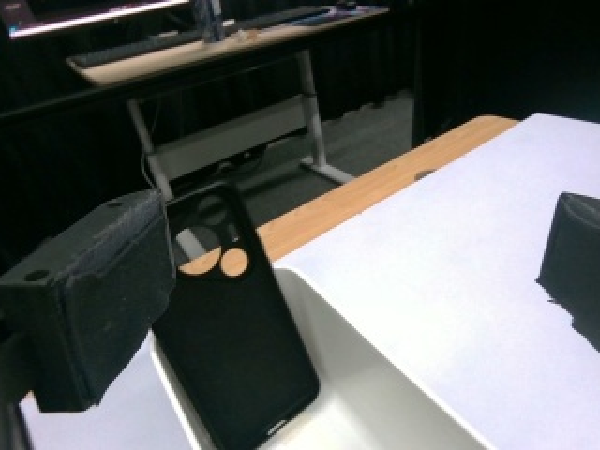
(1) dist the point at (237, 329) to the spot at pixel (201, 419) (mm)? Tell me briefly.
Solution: Around 57 millimetres, point to point.
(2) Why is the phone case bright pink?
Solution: It isn't pink; it's black.
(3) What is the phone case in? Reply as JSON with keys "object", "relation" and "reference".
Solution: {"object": "phone case", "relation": "in", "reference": "white container"}
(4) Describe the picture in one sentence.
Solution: A black phone case with camera cutouts leans in a white container on a white-topped table, between two dark gripper fingers, with a desk in the background.
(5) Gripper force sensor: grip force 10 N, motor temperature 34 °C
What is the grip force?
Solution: The grip force is 10 N.
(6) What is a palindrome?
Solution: A palindrome is a word or phrase that reads the same forwards and backwards, such as "level".
